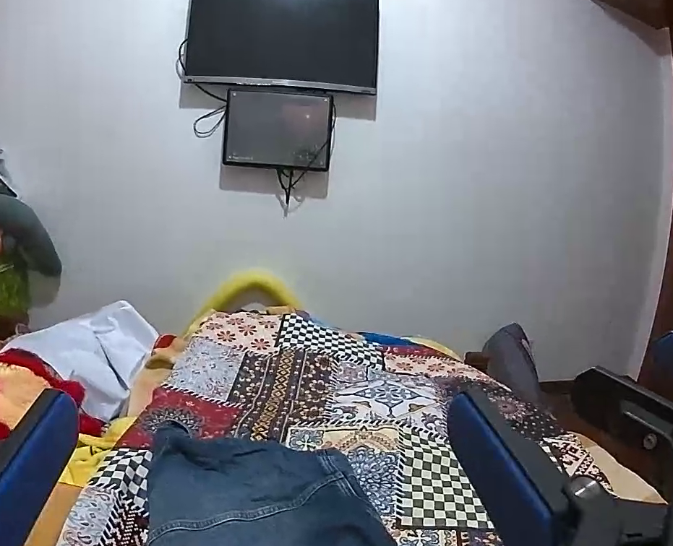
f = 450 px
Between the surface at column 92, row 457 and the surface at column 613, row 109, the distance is 247.2 cm.
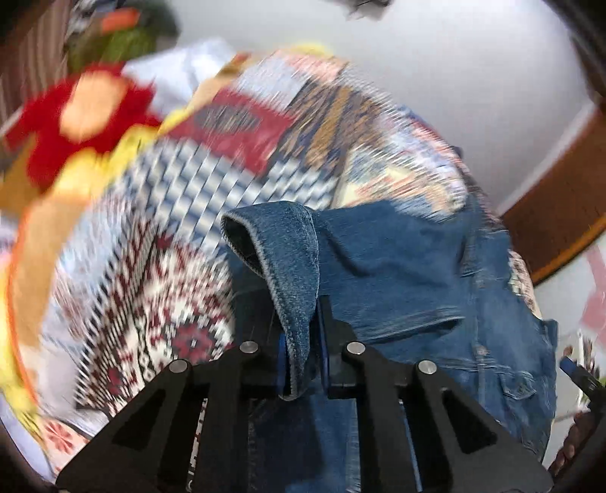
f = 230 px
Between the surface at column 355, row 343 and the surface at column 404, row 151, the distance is 37.3 cm.
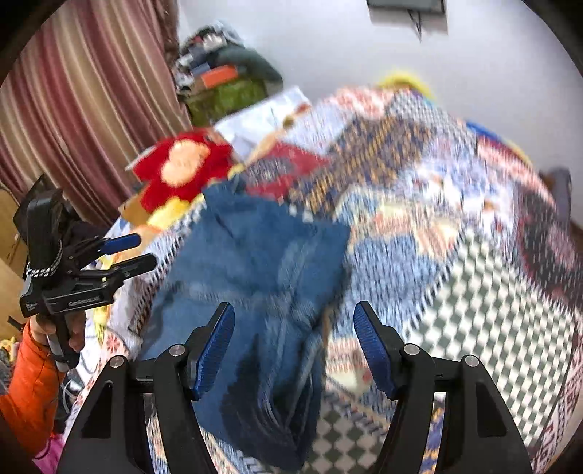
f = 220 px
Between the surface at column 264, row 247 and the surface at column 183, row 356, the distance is 15.7 cm.
